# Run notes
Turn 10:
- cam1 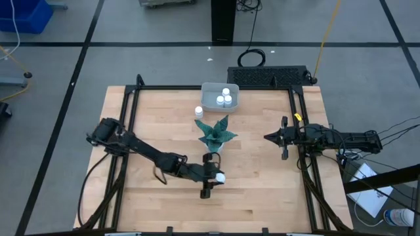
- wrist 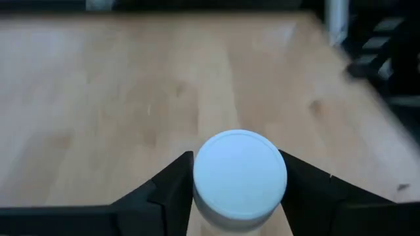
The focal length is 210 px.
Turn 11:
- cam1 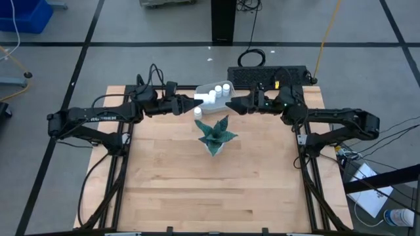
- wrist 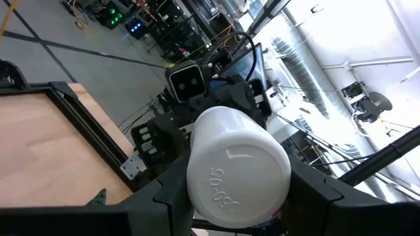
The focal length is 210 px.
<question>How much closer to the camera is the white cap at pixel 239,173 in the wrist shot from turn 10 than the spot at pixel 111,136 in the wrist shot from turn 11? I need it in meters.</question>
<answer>0.596 metres</answer>
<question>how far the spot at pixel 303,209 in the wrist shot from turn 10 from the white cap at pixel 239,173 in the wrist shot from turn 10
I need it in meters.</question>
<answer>0.026 metres</answer>
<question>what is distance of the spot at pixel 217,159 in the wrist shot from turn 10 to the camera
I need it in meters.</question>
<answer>0.086 metres</answer>
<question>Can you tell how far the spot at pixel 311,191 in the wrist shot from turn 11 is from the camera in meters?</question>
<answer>0.066 metres</answer>
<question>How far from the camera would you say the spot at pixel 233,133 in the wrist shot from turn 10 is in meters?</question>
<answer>0.093 metres</answer>
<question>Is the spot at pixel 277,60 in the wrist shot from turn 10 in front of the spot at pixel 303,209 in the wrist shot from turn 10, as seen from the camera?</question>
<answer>no</answer>
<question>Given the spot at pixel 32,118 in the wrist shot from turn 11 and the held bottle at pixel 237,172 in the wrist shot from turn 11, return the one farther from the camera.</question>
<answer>the spot at pixel 32,118 in the wrist shot from turn 11</answer>
